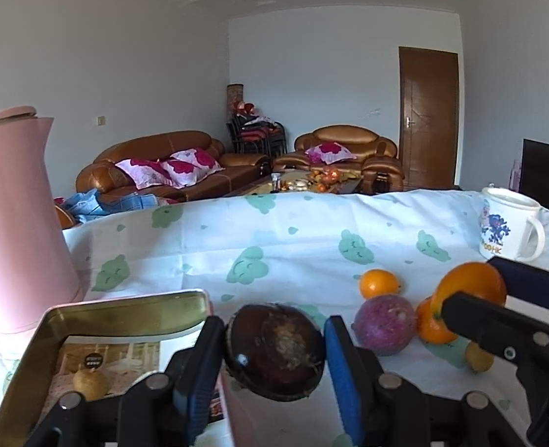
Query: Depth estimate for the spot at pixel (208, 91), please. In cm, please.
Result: 394.9 cm.
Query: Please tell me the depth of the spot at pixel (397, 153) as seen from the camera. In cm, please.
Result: 364.8 cm.
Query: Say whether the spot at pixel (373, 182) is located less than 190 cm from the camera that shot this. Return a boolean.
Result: False
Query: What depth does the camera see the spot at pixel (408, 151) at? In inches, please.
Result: 154.0 in.
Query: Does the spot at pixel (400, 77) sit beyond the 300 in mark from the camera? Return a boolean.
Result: False
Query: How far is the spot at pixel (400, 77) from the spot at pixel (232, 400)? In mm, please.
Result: 4469 mm.
